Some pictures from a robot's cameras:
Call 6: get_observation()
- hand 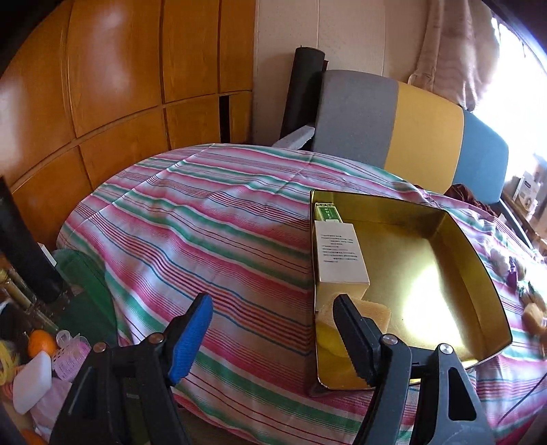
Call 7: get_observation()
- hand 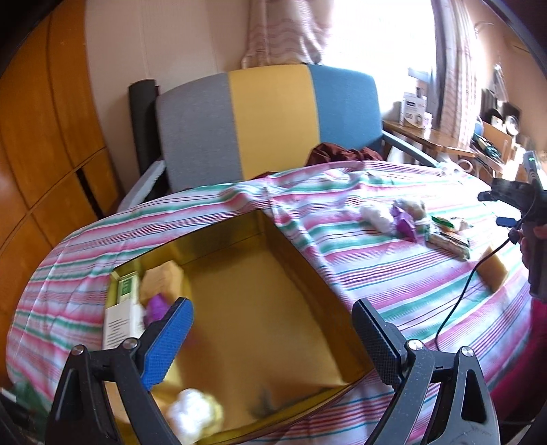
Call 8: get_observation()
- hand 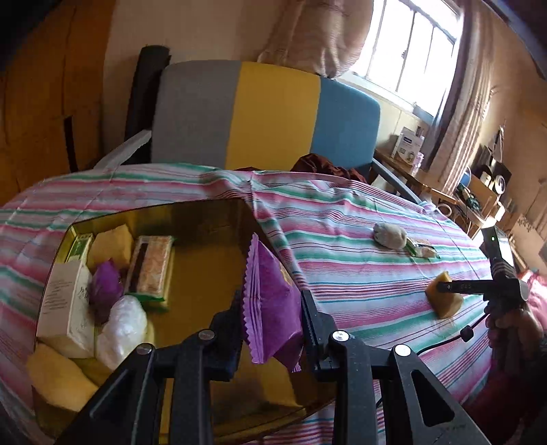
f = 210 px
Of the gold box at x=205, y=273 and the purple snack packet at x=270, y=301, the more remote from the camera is the gold box.
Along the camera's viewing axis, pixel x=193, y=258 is 26.3 centimetres out.
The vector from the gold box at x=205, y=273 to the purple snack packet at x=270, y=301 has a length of 18.0 centimetres.
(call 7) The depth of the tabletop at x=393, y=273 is 26.8 centimetres.
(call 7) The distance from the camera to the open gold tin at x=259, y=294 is 27.0 centimetres.
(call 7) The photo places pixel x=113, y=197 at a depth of 100.7 centimetres.
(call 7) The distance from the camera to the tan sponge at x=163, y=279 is 26.3 centimetres.
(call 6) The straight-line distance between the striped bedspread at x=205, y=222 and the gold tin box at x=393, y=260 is 29.2 centimetres.
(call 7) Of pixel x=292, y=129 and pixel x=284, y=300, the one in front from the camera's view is pixel x=284, y=300.
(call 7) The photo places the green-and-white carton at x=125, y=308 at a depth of 20.4 centimetres.
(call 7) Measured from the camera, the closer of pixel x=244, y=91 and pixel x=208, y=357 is pixel x=208, y=357.
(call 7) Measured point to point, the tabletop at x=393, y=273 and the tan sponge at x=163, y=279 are 32.9 centimetres apart.
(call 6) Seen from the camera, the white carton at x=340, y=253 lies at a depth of 20.2 centimetres.
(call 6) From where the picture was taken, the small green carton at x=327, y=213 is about 29.6 centimetres away.
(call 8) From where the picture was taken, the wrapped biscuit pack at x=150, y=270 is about 21.3 centimetres away.
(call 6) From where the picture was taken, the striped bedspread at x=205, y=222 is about 32.1 centimetres away.
